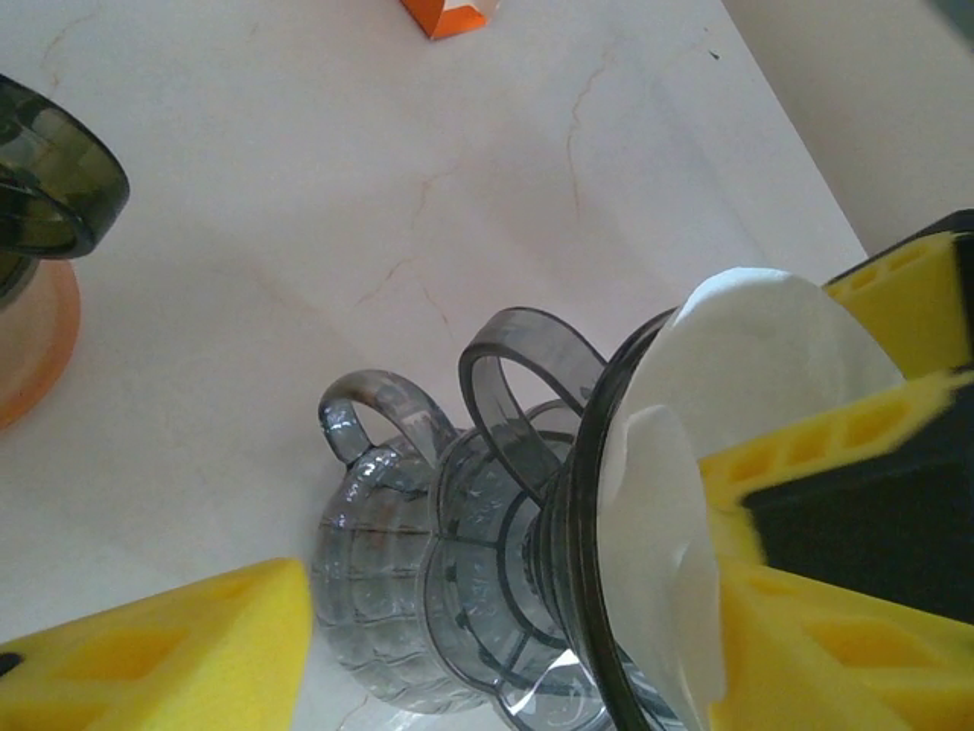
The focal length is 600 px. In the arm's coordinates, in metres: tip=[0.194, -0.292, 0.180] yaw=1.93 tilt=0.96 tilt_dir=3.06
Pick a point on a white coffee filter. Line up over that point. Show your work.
White coffee filter: at (761, 381)
Where the gripper would land: (276, 600)
Offset right in the picture: about 0.054 m
Offset up in the picture: about 0.038 m
Picture right, in the arm's axes = (cos(yaw), sin(yaw)) = (cos(1.93), sin(1.93)) = (-0.352, 0.936)
Picture up, in the arm's axes = (-sin(yaw), cos(yaw)) = (-0.936, -0.352)
Move = offset right * picture right + offset up * picture up = 0.054 * (-0.352, 0.936) + 0.038 * (-0.936, -0.352) = (-0.055, 0.037) m
New position = tip + move = (0.194, -0.292) + (-0.055, 0.037) = (0.139, -0.255) m
Length of the move = sqrt((-0.055)^2 + 0.037^2) = 0.066 m
Lined up already (within 0.02 m)? 0.066 >= 0.02, so no
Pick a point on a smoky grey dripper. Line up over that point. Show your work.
Smoky grey dripper: at (576, 526)
Where the gripper would land: (276, 600)
Offset right in the picture: about 0.014 m
Offset up in the picture: about 0.010 m
Picture right, in the arm's axes = (cos(yaw), sin(yaw)) = (cos(1.93), sin(1.93)) = (-0.352, 0.936)
Picture up, in the arm's axes = (-sin(yaw), cos(yaw)) = (-0.936, -0.352)
Move = offset right * picture right + offset up * picture up = 0.014 * (-0.352, 0.936) + 0.010 * (-0.936, -0.352) = (-0.014, 0.010) m
New position = tip + move = (0.194, -0.292) + (-0.014, 0.010) = (0.180, -0.282) m
Length of the move = sqrt((-0.014)^2 + 0.010^2) = 0.017 m
Lined up already (within 0.02 m)? 0.017 < 0.02, so yes
